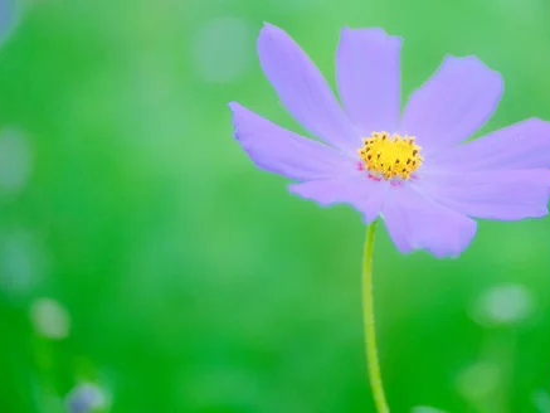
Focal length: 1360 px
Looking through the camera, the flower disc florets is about 30.1 cm away.
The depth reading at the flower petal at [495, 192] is 26.9 cm.
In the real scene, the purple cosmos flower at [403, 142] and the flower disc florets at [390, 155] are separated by 0.5 cm, point to point.
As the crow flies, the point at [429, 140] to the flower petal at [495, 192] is 3.9 cm.
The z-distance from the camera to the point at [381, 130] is 31.2 cm.
